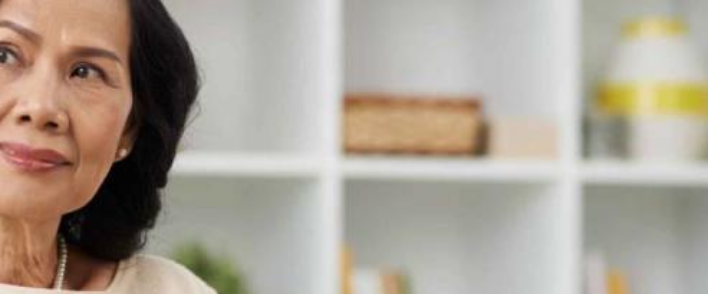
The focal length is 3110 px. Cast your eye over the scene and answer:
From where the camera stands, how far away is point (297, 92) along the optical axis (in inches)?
221

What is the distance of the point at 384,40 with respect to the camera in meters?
6.02

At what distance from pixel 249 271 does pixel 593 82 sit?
2.60 ft

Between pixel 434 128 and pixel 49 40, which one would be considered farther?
pixel 434 128

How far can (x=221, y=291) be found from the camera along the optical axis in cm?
540

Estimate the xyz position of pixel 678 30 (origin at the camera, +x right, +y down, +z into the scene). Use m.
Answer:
(0.61, -0.22, 5.89)

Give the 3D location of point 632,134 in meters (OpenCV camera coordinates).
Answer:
(0.52, -0.02, 5.87)

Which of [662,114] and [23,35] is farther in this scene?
[662,114]

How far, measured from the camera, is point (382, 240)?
236 inches

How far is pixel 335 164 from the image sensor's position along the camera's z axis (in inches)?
214

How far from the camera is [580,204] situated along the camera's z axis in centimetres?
605

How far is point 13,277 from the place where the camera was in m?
2.77

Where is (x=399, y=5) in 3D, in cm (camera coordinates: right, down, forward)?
(9, -28, 605)

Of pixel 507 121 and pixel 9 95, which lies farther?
pixel 507 121

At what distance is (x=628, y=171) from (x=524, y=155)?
0.19m

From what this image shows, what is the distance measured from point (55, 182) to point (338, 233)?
2.72 m

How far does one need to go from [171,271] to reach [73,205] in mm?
215

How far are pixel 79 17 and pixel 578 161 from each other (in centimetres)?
296

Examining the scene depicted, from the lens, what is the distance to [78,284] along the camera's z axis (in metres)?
2.91

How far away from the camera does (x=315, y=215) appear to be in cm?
549

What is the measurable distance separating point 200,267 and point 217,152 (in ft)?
1.47
